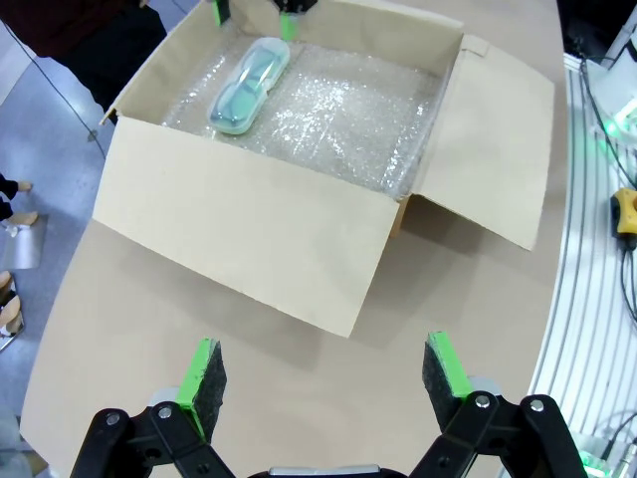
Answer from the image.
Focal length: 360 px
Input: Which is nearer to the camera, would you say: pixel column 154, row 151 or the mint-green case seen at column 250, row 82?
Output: Comparing how far pixel column 154, row 151 and the mint-green case seen at column 250, row 82 are from the camera, the nearer is pixel column 154, row 151.
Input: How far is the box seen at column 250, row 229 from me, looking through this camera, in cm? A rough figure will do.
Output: The box seen at column 250, row 229 lies at roughly 33cm from the camera.
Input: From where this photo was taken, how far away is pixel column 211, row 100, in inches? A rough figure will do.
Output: Seen from the camera, pixel column 211, row 100 lies at a depth of 19in.
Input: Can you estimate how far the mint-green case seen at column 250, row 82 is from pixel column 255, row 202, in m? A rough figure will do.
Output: From pixel column 255, row 202 to the mint-green case seen at column 250, row 82 it is 0.22m.
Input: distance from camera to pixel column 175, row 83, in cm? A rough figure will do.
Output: Seen from the camera, pixel column 175, row 83 lies at a depth of 45cm.
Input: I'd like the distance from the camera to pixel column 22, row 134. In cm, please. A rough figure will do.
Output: Measured from the camera, pixel column 22, row 134 is 187cm away.
